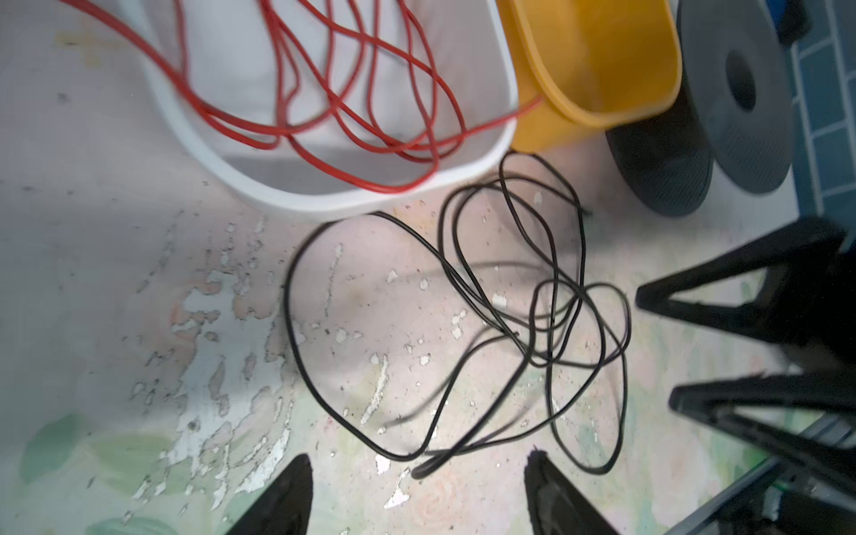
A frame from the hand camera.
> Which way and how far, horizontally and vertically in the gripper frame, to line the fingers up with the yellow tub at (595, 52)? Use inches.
Move the gripper 6.6 in right and 5.8 in up.
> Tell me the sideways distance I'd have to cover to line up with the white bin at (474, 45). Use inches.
Roughly 1.4 in right.
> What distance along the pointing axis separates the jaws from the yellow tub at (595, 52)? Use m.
It's 0.271 m.
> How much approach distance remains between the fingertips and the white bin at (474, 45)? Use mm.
The white bin at (474, 45) is 149 mm ahead.
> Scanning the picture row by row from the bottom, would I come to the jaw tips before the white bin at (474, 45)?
Yes.
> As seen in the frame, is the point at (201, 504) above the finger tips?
No.
